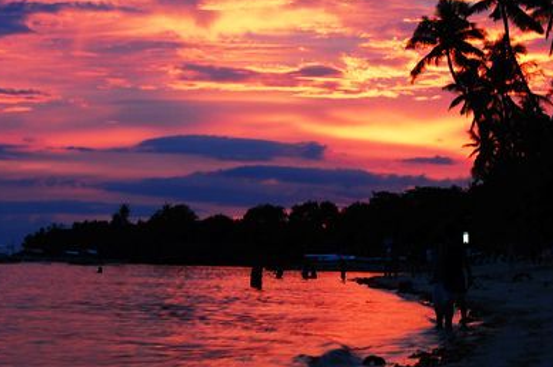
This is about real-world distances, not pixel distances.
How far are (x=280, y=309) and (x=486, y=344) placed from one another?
28055mm

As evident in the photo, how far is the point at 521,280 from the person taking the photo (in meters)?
57.8

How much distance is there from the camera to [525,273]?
61.2m

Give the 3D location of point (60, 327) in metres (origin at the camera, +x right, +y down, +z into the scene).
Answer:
(-7.39, 4.93, 35.37)

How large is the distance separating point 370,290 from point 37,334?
4456 centimetres

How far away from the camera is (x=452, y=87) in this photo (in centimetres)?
7632

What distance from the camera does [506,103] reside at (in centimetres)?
6890

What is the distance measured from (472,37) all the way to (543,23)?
746 cm

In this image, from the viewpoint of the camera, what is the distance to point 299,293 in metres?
71.0

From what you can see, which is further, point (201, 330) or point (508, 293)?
point (508, 293)

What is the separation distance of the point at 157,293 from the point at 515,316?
43339 millimetres

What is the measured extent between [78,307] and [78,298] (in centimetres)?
1310

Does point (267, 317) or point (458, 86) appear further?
point (458, 86)

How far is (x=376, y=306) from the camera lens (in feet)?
162

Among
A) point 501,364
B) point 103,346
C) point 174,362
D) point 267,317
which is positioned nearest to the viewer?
point 501,364

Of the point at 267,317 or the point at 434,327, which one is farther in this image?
the point at 267,317

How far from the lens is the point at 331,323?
37.3 m

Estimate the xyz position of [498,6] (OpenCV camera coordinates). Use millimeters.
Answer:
(13509, -10793, 63830)

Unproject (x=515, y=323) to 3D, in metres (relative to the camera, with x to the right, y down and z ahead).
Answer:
(6.29, 3.69, 27.69)

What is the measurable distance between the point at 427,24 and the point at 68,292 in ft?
102

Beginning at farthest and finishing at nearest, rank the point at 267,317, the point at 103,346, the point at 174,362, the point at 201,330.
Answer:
the point at 267,317
the point at 201,330
the point at 103,346
the point at 174,362

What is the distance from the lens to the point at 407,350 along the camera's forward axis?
24310 millimetres

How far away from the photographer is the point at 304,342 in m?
28.7
